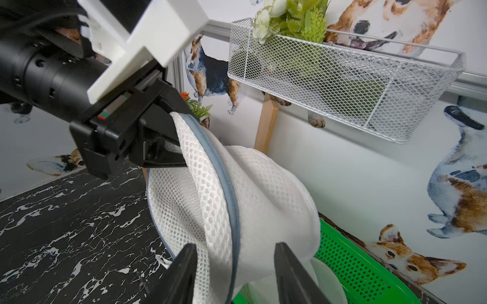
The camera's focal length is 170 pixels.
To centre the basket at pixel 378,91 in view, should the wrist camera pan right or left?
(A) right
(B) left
A

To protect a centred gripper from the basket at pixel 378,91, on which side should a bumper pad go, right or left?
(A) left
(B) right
B

